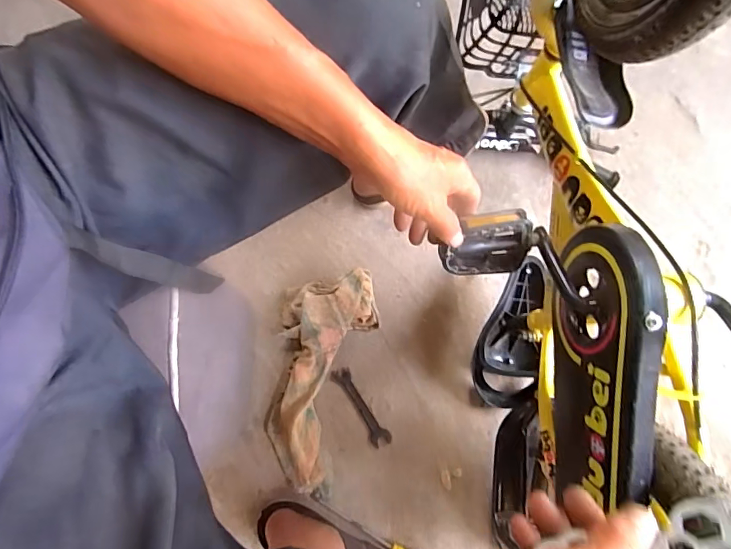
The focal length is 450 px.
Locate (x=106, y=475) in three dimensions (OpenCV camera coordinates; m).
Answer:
(-0.189, 0.147, 0.327)

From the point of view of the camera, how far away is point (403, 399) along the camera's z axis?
0.746 metres

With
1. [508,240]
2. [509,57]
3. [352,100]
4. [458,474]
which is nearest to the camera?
[352,100]

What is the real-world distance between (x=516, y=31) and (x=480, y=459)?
0.638 metres

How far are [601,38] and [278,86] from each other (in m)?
0.292

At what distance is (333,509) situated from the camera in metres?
0.716

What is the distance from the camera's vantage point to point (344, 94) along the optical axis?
307 mm

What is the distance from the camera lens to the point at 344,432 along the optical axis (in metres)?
0.740

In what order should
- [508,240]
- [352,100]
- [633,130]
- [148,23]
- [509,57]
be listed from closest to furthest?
[148,23]
[352,100]
[508,240]
[509,57]
[633,130]

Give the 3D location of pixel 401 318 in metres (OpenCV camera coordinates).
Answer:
(0.063, 0.076, 0.779)

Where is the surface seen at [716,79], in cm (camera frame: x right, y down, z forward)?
(65.4, -36.4, 83.6)

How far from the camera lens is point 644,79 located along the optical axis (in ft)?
2.759

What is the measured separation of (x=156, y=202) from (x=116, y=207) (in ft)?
0.103

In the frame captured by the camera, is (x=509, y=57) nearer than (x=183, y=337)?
No

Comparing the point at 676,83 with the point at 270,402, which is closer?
the point at 270,402

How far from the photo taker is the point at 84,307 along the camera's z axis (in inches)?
14.09

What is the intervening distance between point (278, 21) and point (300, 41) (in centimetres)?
1.7

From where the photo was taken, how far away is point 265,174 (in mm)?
419

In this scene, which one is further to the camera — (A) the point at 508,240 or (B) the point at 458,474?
(B) the point at 458,474

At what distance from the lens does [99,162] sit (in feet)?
1.163

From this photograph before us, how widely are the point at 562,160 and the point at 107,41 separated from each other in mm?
457

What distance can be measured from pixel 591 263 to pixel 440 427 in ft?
1.453

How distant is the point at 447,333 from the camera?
762 millimetres
